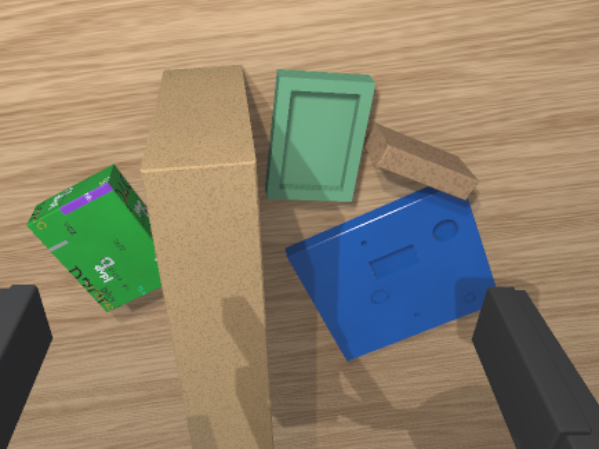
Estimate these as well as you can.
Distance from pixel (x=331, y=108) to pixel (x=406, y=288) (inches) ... 6
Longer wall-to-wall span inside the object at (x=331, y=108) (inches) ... 3
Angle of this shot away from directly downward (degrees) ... 34
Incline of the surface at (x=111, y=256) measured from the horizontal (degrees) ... 0
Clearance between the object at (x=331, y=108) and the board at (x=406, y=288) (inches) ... 1
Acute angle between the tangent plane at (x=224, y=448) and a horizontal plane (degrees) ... 0
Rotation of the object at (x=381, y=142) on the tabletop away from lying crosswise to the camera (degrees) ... 26
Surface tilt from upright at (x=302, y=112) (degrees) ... 90
